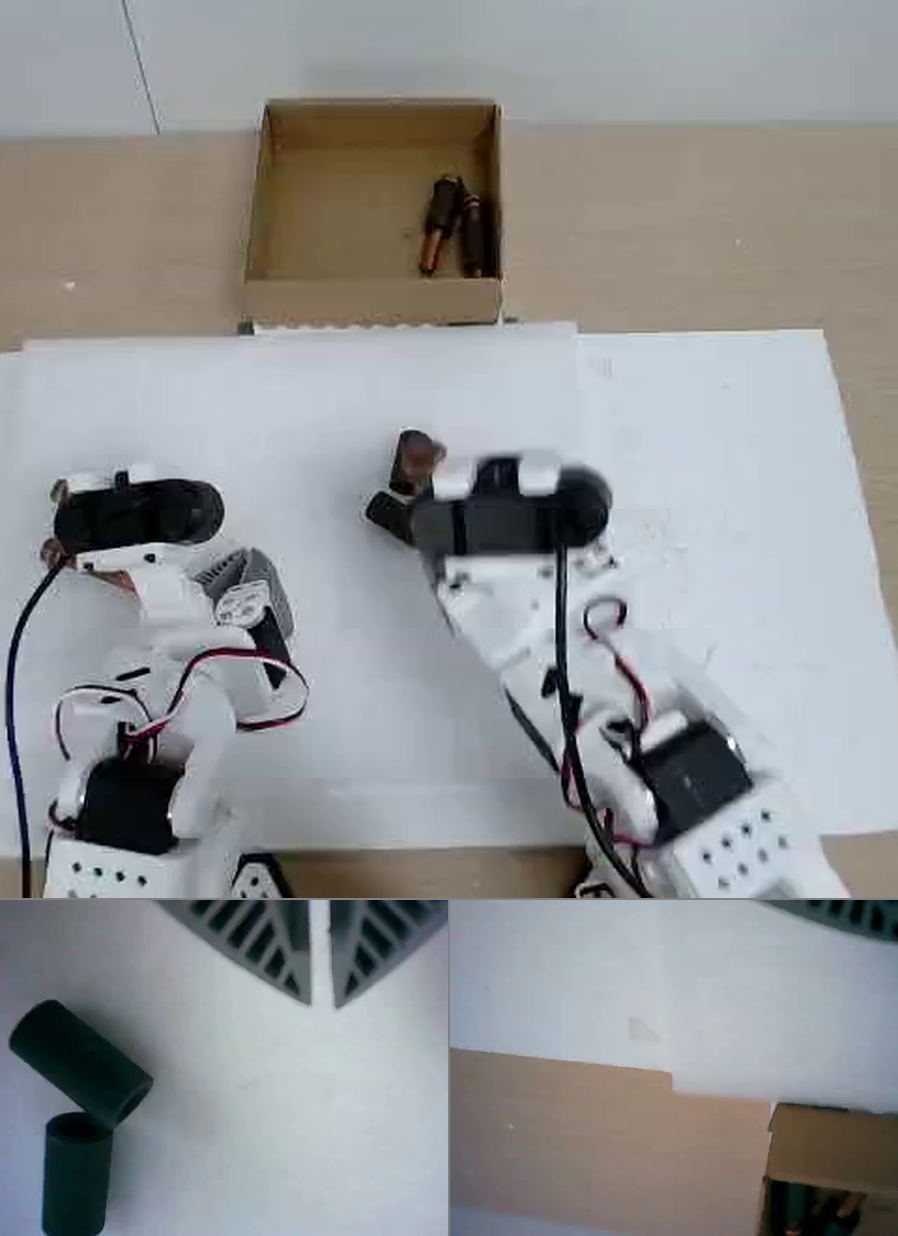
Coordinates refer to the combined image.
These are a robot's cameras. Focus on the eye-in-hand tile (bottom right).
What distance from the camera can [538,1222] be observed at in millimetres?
226
